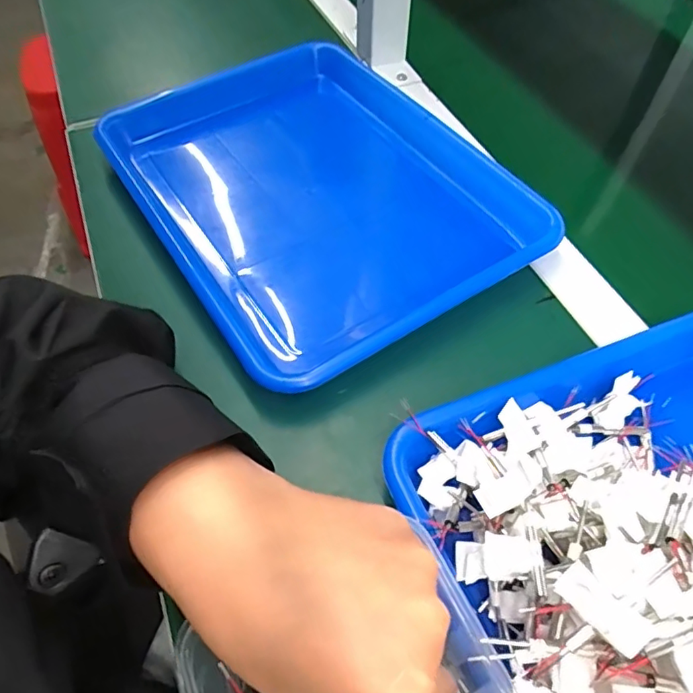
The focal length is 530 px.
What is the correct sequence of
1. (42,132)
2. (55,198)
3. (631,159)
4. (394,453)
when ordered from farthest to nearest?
1. (55,198)
2. (42,132)
3. (631,159)
4. (394,453)

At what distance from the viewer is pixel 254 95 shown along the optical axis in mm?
502

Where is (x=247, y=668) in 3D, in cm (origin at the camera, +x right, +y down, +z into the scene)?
(-3.3, 10.8, 17.8)

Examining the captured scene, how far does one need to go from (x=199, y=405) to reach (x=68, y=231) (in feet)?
4.81

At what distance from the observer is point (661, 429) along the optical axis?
0.997ft

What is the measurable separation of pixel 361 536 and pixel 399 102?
1.271ft

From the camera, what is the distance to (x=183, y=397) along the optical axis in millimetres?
232

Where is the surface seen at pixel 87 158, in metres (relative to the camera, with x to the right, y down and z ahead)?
(-0.245, -0.178, 0.503)

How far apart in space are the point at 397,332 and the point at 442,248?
0.416 ft

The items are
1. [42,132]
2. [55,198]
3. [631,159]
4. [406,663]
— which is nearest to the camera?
[406,663]

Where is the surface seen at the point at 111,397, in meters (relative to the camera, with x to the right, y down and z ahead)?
(-0.097, 0.021, 0.219)

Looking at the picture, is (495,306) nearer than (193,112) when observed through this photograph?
Yes

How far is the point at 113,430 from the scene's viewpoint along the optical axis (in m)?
0.21

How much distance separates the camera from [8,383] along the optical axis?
0.25m

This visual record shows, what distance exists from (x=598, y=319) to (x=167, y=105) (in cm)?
40.2

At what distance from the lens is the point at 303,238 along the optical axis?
407 millimetres

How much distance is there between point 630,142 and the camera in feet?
2.70

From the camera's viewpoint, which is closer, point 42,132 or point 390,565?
point 390,565

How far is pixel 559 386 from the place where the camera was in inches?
12.16

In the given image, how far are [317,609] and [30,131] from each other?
1875 millimetres

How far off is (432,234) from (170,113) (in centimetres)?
25.7

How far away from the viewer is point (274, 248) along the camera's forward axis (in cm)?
39.9

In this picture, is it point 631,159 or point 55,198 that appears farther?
point 55,198
